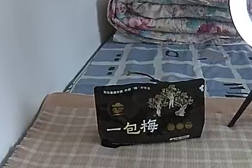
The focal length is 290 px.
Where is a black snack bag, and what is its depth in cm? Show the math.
Position in the image: (150, 118)
Edge pixels: (96, 117), (205, 105)
Apparent size = √((205 - 96)² + (117 - 105)²) = 110 px
True size ≈ 23.9 cm
Distance from the camera = focal length × true size / apparent size = 290 × 23.9 / 110 = 63.0 cm
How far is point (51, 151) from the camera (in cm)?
61.2
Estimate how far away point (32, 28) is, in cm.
69.9
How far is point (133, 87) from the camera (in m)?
0.594
